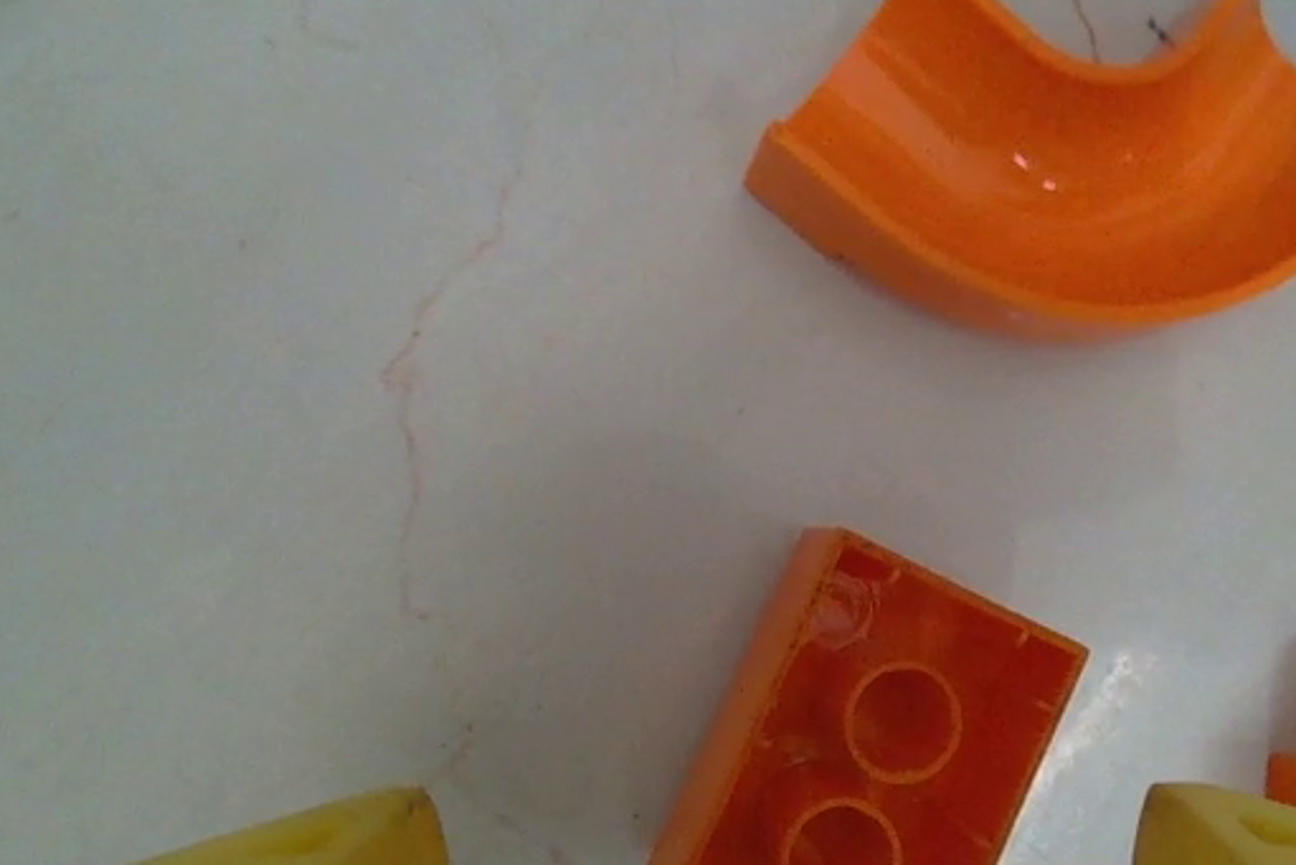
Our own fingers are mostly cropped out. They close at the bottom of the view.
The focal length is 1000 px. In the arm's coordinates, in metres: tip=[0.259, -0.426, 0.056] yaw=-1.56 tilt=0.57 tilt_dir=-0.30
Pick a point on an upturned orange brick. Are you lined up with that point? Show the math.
Upturned orange brick: pixel (861, 823)
Where the gripper would land: (765, 806)
Offset right in the image ~ 0.011 m
Offset up in the image ~ -0.002 m
Image right, in the arm's axes = (cos(yaw), sin(yaw)) = (cos(-1.56), sin(-1.56)) = (0.011, -1.000)
Image up, in the arm's axes = (-sin(yaw), cos(yaw)) = (1.000, 0.011)
Move = offset right * image right + offset up * image up = 0.011 * (0.011, -1.000) + (-0.002) * (1.000, 0.011) = (-0.002, -0.011) m
New position = tip + move = (0.259, -0.426) + (-0.002, -0.011) = (0.257, -0.437) m
Distance to move = sqrt((-0.002)**2 + (-0.011)**2) = 0.011 m
Lined up (within 0.02 m)? 0.011 < 0.02, so yes
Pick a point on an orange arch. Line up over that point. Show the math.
Orange arch: pixel (1101, 163)
Where the gripper would land: (765, 806)
Offset right in the image ~ 0.045 m
Offset up in the image ~ 0.076 m
Image right, in the arm's axes = (cos(yaw), sin(yaw)) = (cos(-1.56), sin(-1.56)) = (0.011, -1.000)
Image up, in the arm's axes = (-sin(yaw), cos(yaw)) = (1.000, 0.011)
Move = offset right * image right + offset up * image up = 0.045 * (0.011, -1.000) + 0.076 * (1.000, 0.011) = (0.076, -0.044) m
New position = tip + move = (0.259, -0.426) + (0.076, -0.044) = (0.335, -0.470) m
Distance to move = sqrt(0.076**2 + (-0.044)**2) = 0.088 m
Lined up before the move (within 0.02 m)? 0.088 >= 0.02, so no
